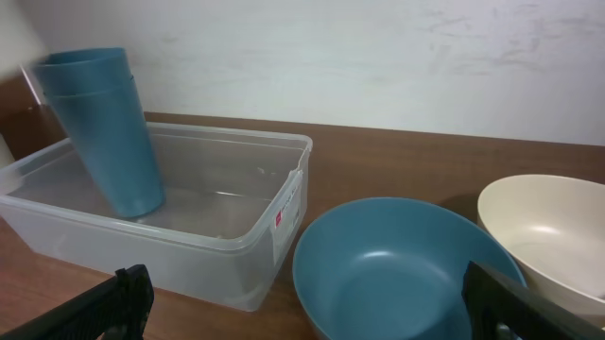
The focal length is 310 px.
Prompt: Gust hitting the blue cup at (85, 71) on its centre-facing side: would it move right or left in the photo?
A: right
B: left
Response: B

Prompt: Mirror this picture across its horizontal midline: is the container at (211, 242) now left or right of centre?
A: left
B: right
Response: A

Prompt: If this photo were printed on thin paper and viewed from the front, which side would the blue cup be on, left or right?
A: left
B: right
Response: A

